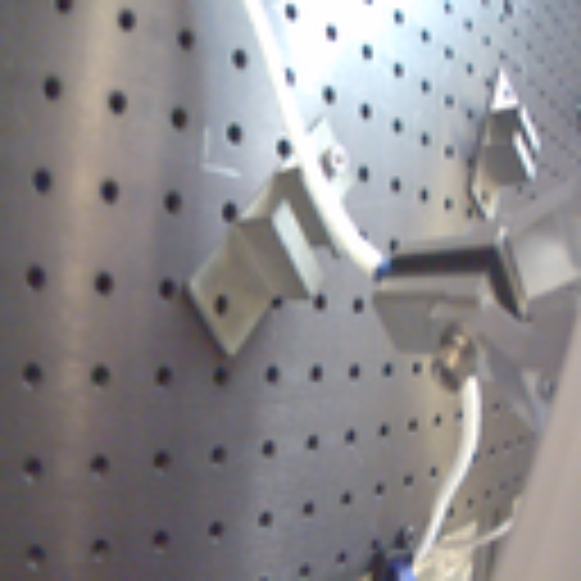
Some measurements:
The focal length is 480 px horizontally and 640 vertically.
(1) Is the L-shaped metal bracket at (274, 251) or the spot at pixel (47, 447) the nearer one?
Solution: Between the L-shaped metal bracket at (274, 251) and the spot at pixel (47, 447), the one more in the foreground is the spot at pixel (47, 447).
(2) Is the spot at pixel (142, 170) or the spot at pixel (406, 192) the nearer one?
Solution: Between the spot at pixel (142, 170) and the spot at pixel (406, 192), the one more in the foreground is the spot at pixel (142, 170).
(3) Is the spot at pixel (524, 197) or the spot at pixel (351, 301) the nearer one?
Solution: Between the spot at pixel (524, 197) and the spot at pixel (351, 301), the one more in the foreground is the spot at pixel (351, 301).
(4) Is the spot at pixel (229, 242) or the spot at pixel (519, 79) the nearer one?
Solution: Between the spot at pixel (229, 242) and the spot at pixel (519, 79), the one more in the foreground is the spot at pixel (229, 242).
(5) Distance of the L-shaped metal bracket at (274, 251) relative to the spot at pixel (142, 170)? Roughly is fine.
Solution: The L-shaped metal bracket at (274, 251) lies at a distance from the spot at pixel (142, 170) of about 2 in.
